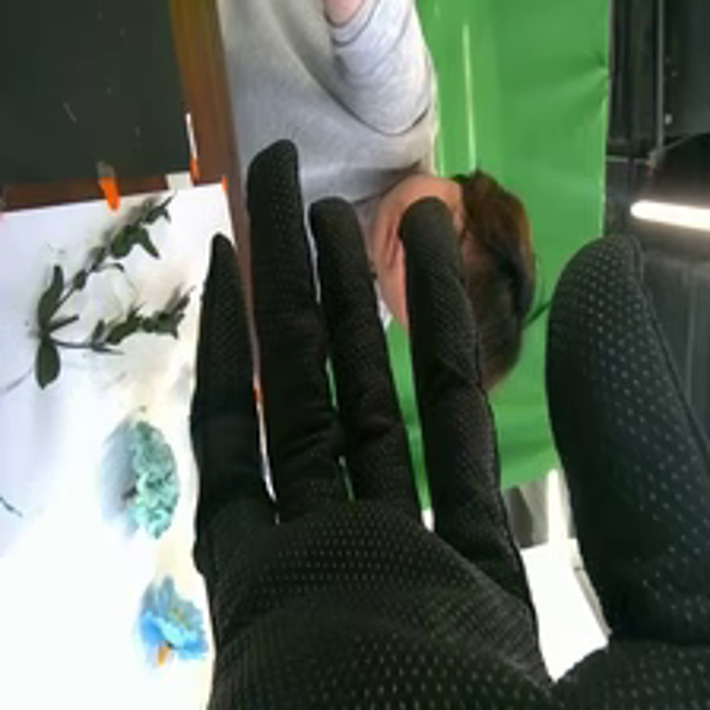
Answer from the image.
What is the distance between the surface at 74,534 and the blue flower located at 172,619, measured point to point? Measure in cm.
7.5 cm or so.
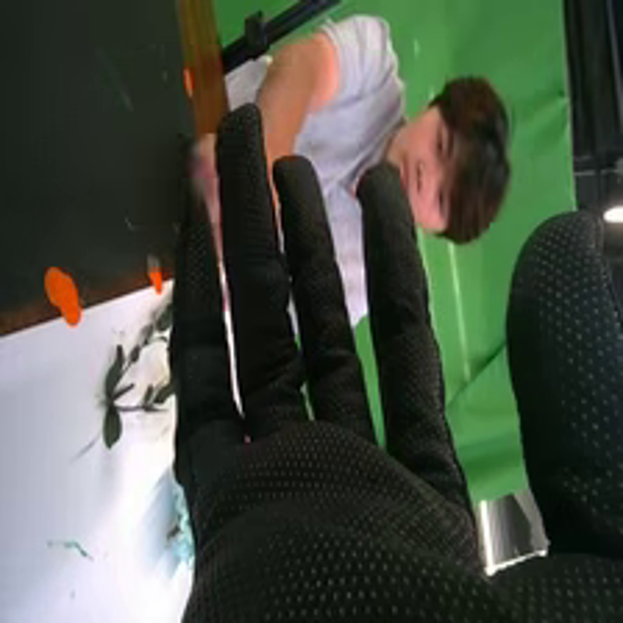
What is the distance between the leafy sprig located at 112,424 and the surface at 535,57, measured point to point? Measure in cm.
183.7 cm or so.
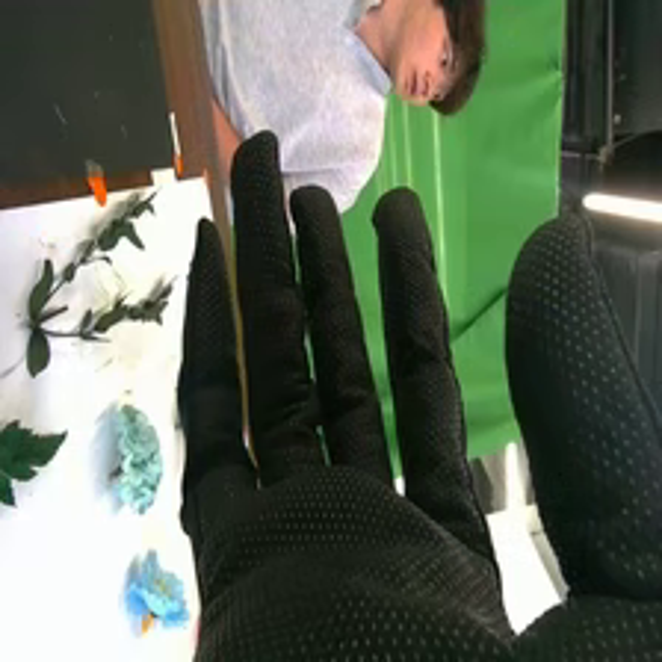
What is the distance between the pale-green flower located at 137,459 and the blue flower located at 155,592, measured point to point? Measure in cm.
5.8 cm or so.
